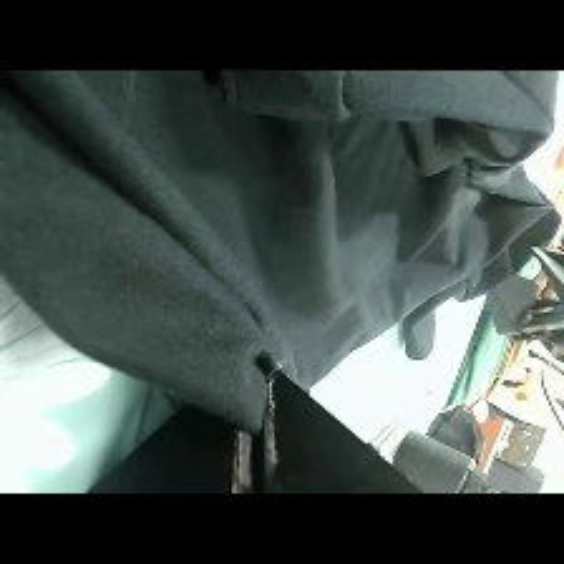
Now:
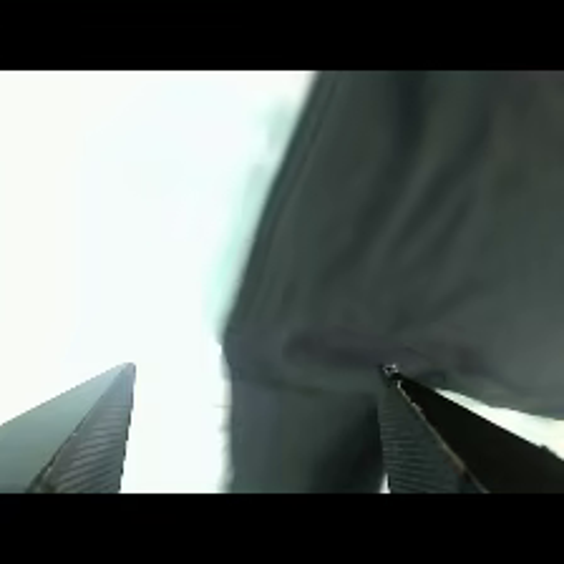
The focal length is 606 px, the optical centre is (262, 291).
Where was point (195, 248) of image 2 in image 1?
out of view
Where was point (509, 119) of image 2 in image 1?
out of view
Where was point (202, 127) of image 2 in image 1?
out of view
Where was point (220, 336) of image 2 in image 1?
out of view
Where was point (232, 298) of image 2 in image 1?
out of view
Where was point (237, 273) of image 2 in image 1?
out of view
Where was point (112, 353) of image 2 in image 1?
out of view
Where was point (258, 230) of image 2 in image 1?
out of view
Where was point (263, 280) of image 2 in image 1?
out of view
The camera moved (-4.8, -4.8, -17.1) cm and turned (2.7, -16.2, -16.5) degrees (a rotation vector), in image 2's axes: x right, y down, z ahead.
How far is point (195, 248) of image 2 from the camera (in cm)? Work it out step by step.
Same point in image 1: out of view, so can't triangulate
Depth ≈ 23.3 cm
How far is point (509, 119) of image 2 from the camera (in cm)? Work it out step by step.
Same point in image 1: out of view, so can't triangulate
Depth ≈ 30.1 cm
